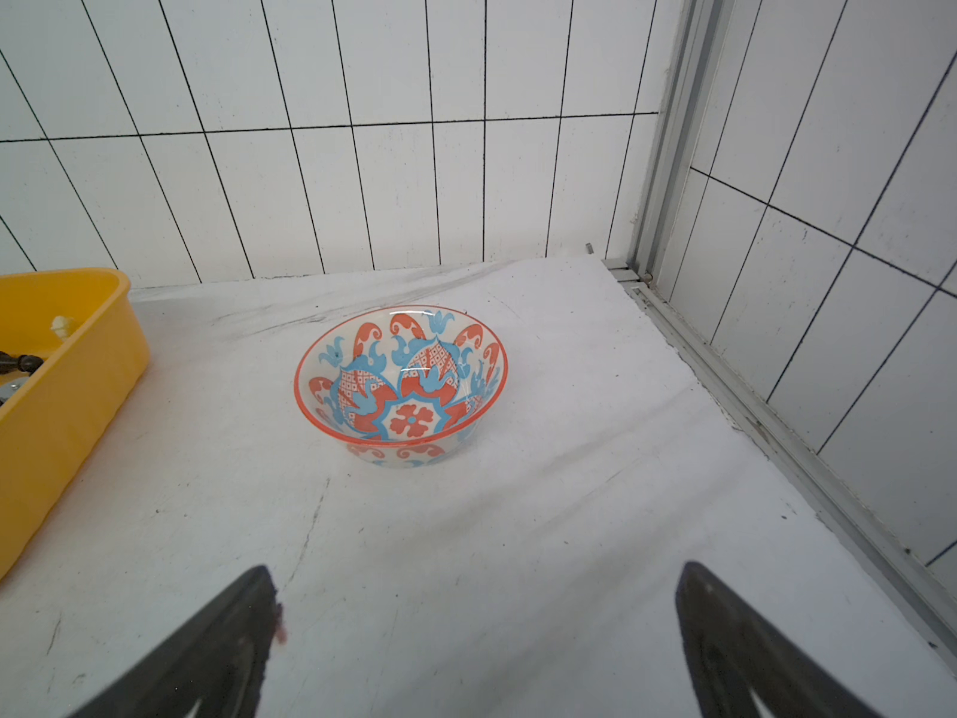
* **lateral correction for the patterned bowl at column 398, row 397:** 53 mm to the left
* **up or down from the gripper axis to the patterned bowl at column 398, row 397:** down
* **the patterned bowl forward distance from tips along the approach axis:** 176 mm
